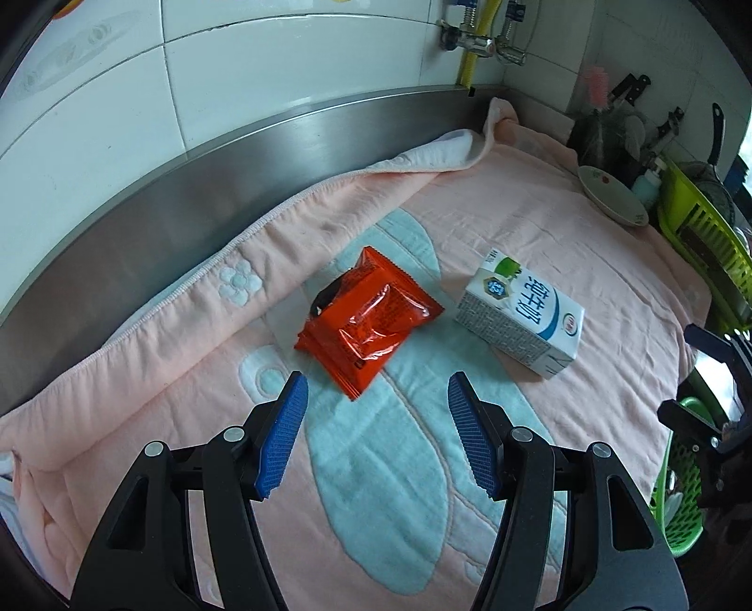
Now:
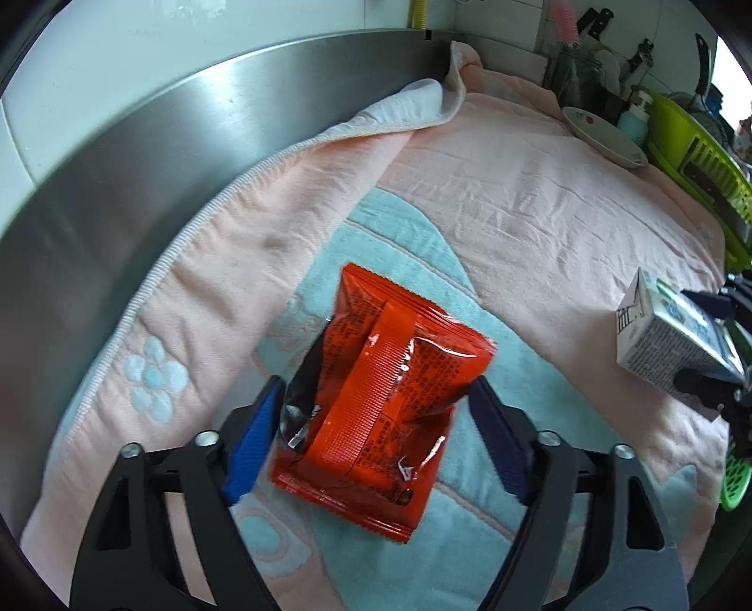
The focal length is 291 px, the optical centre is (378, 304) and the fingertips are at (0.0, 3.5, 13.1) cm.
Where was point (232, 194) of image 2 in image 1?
[309, 193]
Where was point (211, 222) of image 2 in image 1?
[293, 206]
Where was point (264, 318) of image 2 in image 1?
[314, 266]
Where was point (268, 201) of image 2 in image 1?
[329, 202]
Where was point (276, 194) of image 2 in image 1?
[335, 199]
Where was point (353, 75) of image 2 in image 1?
[401, 124]
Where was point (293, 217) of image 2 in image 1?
[342, 215]
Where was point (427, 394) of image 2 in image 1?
[389, 316]
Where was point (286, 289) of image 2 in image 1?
[330, 253]
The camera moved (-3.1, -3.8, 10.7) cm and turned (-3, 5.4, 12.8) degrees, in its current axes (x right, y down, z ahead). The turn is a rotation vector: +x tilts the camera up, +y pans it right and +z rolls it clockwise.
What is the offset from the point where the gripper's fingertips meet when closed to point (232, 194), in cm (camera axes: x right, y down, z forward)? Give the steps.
In image 1: (309, 193)
Lens distortion: too large to triangulate
Estimated depth ≈ 15.0 cm
Right of the camera ≈ -8.8 cm
Down from the camera ≈ -6.6 cm
From the fingertips = (right, down, depth) - fingertips = (-8.8, -6.6, 15.0) - (0.0, 3.5, 13.1) = (-8.8, -10.1, 1.9) cm
If I closed now, would that point be between the fingertips? no
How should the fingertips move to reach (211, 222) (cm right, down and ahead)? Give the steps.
In image 1: (293, 206)
Lens distortion: too large to triangulate
Estimated depth ≈ 14.4 cm
Right of the camera ≈ -9.7 cm
Down from the camera ≈ -4.8 cm
From the fingertips = (right, down, depth) - fingertips = (-9.7, -4.8, 14.4) - (0.0, 3.5, 13.1) = (-9.7, -8.3, 1.3) cm
If I closed now, would that point be between the fingertips? no
